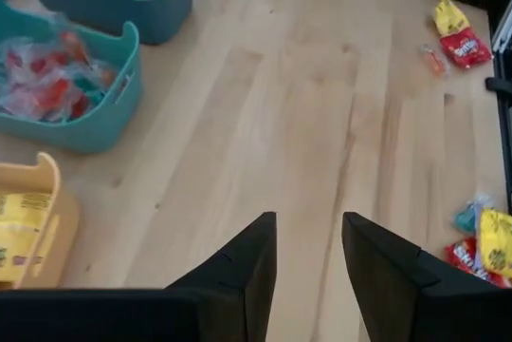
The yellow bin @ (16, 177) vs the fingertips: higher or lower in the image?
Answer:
higher
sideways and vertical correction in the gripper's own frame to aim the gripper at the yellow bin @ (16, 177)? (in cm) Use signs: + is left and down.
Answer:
[+25, +4]
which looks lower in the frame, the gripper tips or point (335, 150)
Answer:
the gripper tips
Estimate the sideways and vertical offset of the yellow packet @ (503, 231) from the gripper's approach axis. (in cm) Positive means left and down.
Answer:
[-25, +13]
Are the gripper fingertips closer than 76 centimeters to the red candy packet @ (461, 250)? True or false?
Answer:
true
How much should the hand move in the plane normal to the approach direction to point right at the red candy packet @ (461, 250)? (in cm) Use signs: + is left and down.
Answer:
[-19, +15]
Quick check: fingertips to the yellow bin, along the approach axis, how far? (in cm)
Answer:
16
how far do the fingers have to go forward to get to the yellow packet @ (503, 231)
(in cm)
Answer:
22
